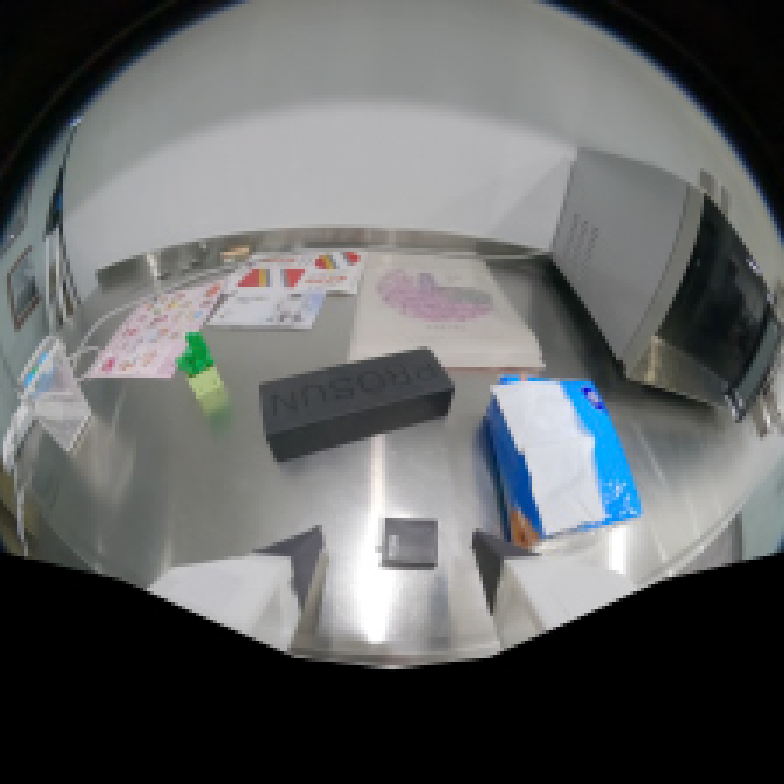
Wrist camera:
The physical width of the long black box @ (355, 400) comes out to 61 mm.
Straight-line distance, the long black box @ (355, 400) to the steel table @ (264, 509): 109 mm.
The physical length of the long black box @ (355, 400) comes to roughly 154 mm.
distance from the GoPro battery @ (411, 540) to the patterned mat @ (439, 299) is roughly 313 mm
